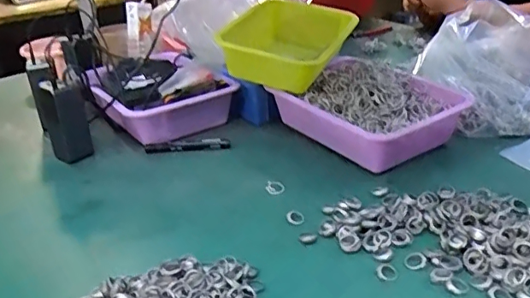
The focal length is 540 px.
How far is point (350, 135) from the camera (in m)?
0.843
